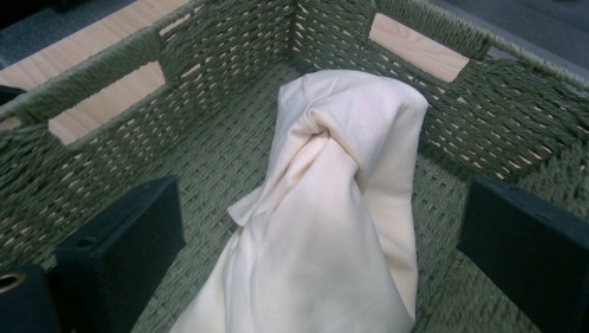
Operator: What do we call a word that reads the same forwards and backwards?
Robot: A word that reads the same in both directions is called a palindrome.
Operator: Pixel [498, 72] or pixel [247, 47]: which one is farther away from the camera?
Robot: Pixel [247, 47], it's more distant.
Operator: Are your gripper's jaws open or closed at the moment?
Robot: My gripper is open, with its two dark jaws spread wide apart.
Operator: How far from the camera would you say pixel [61, 47] is?
Robot: About 0.33 metres.
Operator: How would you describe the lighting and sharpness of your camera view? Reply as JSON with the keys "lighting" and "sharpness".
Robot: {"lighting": "dim", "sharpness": "slightly soft"}
Operator: Estimate depth: the cloth at pixel [334, 222].
Robot: Depth: 0.16 metres.
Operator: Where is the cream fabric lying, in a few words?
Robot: Inside the green woven basket.
Operator: Which object lies further away from the lens, pixel [17, 85] or pixel [166, 89]?
Robot: pixel [17, 85]
